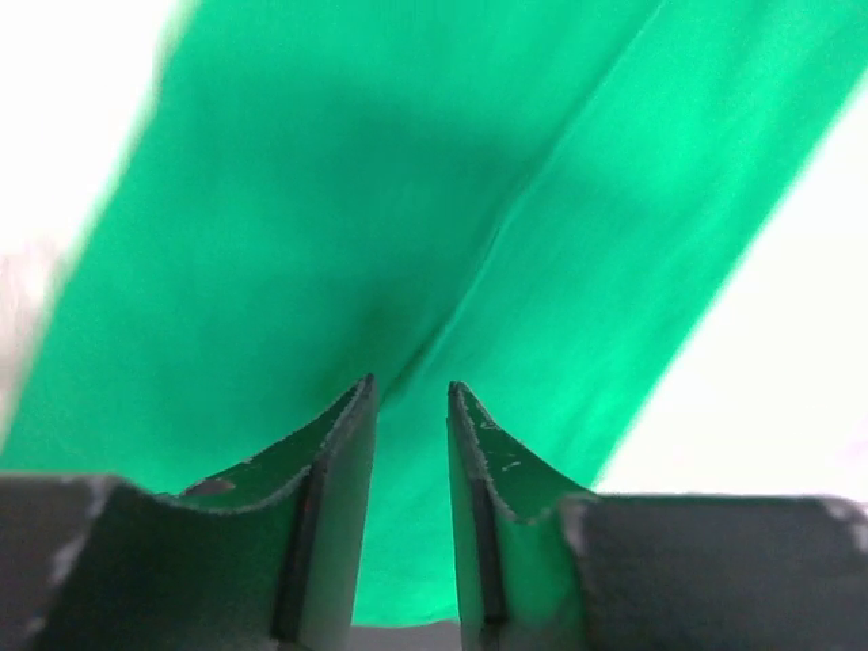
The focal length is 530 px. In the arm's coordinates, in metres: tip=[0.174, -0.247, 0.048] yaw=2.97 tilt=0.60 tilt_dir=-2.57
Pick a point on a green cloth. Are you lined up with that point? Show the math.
Green cloth: at (505, 195)
Going straight down, the gripper lands at: (366, 336)
Error right in the image ≈ 0.050 m
Error up in the image ≈ 0.042 m
Image right, in the arm's axes = (cos(yaw), sin(yaw)) = (cos(2.97), sin(2.97)) = (-0.985, 0.171)
Image up, in the arm's axes = (-sin(yaw), cos(yaw)) = (-0.171, -0.985)
Move = error right × image right + error up × image up = 0.050 × (-0.985, 0.171) + 0.042 × (-0.171, -0.985) = (-0.056, -0.033) m
New position = tip + move = (0.174, -0.247) + (-0.056, -0.033) = (0.118, -0.280) m
Distance to move = √((-0.056)² + (-0.033)²) = 0.065 m
Lined up (within 0.02 m)? 0.065 ≥ 0.02, so no
